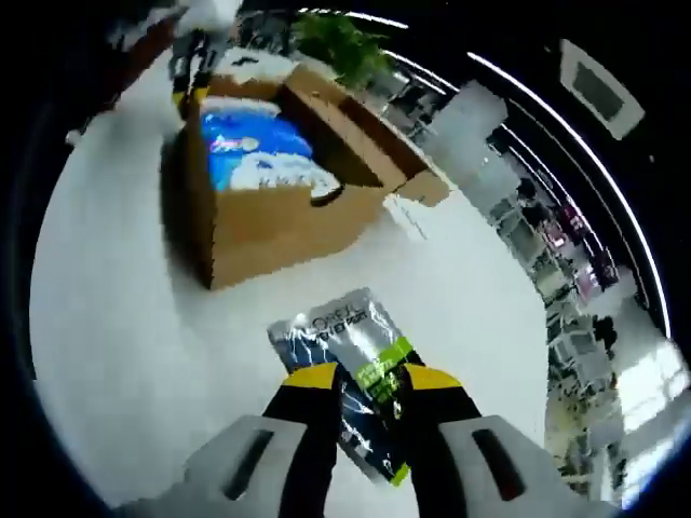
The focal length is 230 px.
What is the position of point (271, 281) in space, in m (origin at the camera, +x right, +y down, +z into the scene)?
(-0.047, 0.009, 0.113)

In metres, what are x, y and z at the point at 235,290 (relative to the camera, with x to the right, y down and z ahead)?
(-0.062, 0.014, 0.101)

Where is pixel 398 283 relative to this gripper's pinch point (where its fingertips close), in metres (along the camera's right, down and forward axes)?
(0.018, -0.040, 0.048)

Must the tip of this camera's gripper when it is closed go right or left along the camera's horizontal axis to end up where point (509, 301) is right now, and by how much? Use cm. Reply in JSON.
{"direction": "right", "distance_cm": 29.5}

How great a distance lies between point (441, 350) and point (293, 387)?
0.191 metres

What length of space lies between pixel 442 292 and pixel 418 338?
0.053m

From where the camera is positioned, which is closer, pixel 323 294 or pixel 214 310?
pixel 214 310

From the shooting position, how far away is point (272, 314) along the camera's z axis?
11.3cm

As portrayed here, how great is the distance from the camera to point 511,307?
0.413 meters

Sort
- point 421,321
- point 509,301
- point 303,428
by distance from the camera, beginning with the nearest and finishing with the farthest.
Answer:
point 303,428 < point 421,321 < point 509,301

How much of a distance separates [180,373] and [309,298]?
87 mm

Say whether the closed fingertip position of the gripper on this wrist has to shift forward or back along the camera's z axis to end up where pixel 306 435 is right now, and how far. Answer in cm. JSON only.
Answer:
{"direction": "back", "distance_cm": 7.6}

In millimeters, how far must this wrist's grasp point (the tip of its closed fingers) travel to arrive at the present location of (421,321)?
82

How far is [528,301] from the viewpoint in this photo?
0.569 meters

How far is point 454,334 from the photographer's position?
241mm

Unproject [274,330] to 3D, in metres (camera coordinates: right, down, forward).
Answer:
(-0.047, 0.037, 0.114)

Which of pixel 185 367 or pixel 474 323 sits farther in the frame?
pixel 474 323

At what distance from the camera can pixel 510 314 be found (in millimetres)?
410

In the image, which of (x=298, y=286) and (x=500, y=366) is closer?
(x=298, y=286)

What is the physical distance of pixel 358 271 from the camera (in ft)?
0.490

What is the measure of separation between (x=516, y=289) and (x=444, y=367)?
1.106ft

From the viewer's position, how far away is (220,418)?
8.9 cm

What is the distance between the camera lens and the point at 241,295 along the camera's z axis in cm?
10.2

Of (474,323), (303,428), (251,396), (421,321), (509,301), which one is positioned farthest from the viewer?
(509,301)

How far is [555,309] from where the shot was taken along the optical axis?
1.593 meters

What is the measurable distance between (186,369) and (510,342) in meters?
0.593
